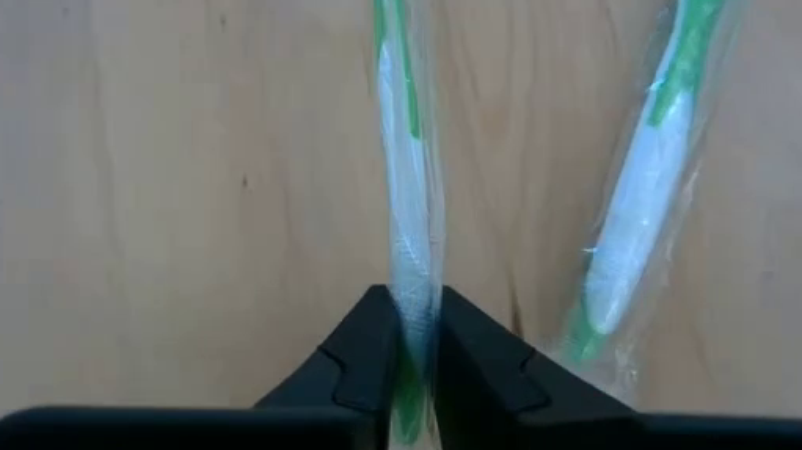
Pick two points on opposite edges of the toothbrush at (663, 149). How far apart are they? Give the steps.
Actual size ≈ 1.4 cm
Edge pixels: (632, 140), (686, 157)
Size in pixels = sqrt((686 - 632)^2 + (157 - 140)^2) = 57 px
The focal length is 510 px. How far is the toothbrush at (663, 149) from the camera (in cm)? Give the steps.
Distance from the camera = focal length * actual size / size in pixels = 510 * 1.4 / 57 = 12.5 cm
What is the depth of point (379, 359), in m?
0.07
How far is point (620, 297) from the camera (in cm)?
12.5
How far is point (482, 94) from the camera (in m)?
0.13
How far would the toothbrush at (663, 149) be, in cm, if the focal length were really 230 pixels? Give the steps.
Distance from the camera = focal length * actual size / size in pixels = 230 * 1.4 / 57 = 5.6 cm
